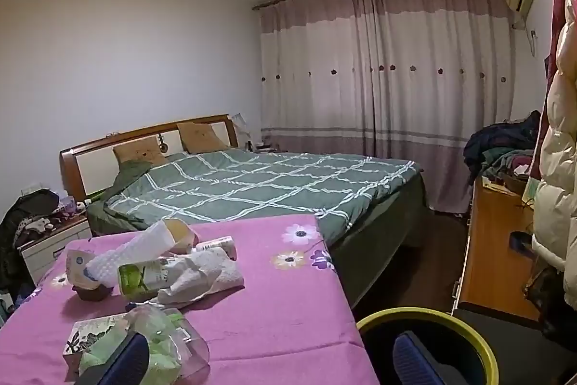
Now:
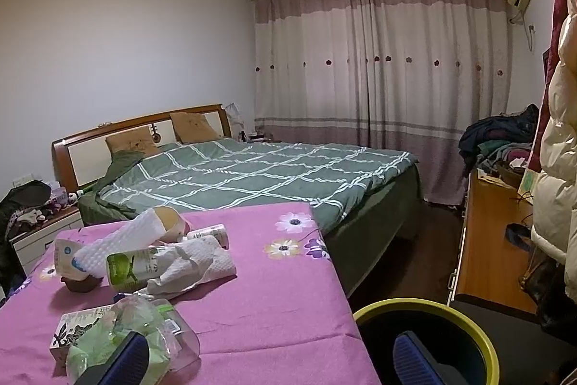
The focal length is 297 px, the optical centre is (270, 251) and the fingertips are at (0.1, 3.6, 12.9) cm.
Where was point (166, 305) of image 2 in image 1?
[176, 314]
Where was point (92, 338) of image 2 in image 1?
[105, 345]
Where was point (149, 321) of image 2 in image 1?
[161, 329]
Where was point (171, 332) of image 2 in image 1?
[182, 340]
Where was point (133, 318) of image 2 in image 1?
[145, 326]
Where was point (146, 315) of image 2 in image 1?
[158, 323]
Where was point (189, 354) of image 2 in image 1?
[198, 361]
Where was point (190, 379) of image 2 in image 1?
out of view
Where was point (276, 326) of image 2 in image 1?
[282, 335]
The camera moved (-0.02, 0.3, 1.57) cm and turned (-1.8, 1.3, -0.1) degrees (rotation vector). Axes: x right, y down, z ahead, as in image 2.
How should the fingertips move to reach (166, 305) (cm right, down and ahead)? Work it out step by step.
In image 1: (176, 314)
Lens distortion: small
Corrected for the turn = (176, 314) rotated by (1.8, -1.3, 0.1) degrees = (169, 305)
Disparity in x = 169 − 166 = 3 px, too small to triangulate
Depth by eye ≈ 31.2 cm
Right of the camera ≈ -11.6 cm
Down from the camera ≈ 6.0 cm
Offset = (right, down, depth) − fingertips = (-11.6, 6.0, 31.2) − (0.1, 3.6, 12.9) = (-11.7, 2.4, 18.3) cm
Between the fingers? no
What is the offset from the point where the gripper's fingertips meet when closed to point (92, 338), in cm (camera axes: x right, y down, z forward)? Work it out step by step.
In image 1: (105, 345)
Lens distortion: too large to triangulate
Depth by eye ≈ 27.4 cm
Right of the camera ≈ -19.6 cm
Down from the camera ≈ 9.5 cm
Offset = (right, down, depth) − fingertips = (-19.6, 9.5, 27.4) − (0.1, 3.6, 12.9) = (-19.7, 5.9, 14.5) cm
Between the fingers? no
